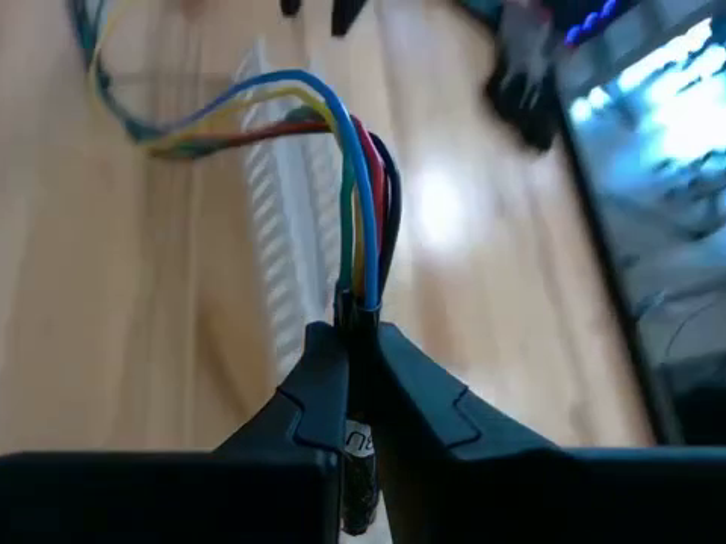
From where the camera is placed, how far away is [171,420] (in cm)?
26.0

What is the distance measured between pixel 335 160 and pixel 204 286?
144mm

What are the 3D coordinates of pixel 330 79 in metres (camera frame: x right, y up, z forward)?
(-0.030, 0.176, 0.440)

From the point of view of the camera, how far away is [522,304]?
513 millimetres

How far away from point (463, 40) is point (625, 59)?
3395 millimetres

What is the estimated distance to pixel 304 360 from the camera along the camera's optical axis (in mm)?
84

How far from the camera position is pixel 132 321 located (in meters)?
0.263

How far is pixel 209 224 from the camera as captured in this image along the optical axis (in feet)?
1.027

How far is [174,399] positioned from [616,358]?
52.5 cm

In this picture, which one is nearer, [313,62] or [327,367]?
[327,367]

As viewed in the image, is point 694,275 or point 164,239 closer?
point 164,239

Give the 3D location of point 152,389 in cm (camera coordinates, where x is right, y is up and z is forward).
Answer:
(-11.6, -6.4, 25.8)

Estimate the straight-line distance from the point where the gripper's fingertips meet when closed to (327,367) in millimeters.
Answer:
30

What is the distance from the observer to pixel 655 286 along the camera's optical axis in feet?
8.831

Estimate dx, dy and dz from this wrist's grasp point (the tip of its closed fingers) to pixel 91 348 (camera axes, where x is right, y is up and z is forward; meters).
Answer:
(-0.145, -0.022, 0.135)

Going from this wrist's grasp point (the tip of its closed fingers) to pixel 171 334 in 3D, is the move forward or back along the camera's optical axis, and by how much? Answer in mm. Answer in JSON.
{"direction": "forward", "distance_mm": 165}

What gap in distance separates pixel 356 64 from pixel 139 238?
29.2 centimetres

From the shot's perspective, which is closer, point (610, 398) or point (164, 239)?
point (164, 239)

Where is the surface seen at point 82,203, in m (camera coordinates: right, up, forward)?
(-0.160, 0.039, 0.265)

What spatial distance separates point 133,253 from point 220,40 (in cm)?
19.8

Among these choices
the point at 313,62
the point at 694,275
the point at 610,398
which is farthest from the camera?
the point at 694,275

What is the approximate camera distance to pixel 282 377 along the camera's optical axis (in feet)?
1.025

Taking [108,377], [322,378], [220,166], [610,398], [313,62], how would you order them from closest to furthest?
[322,378]
[108,377]
[220,166]
[313,62]
[610,398]

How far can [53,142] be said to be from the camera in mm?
265

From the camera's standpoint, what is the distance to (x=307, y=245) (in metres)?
0.351

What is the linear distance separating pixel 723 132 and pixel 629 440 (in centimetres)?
321.0

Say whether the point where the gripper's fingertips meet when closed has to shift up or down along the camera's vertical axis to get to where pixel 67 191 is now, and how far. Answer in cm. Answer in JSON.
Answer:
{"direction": "up", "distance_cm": 6.4}
